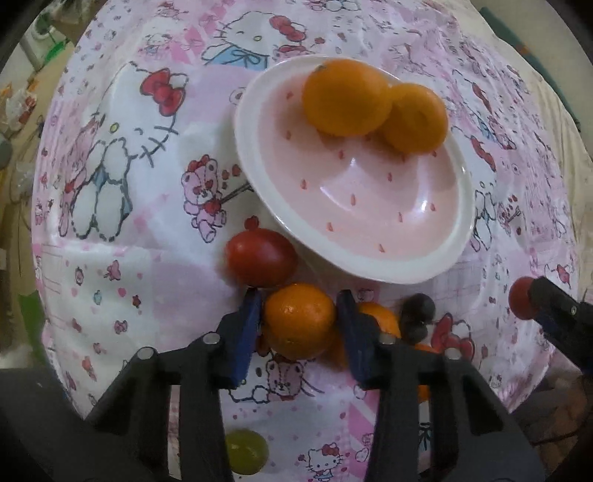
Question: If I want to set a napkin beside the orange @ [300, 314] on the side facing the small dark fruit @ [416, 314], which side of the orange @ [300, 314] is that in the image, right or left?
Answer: Right

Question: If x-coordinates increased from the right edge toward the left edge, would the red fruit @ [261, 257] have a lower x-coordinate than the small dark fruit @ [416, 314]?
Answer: No

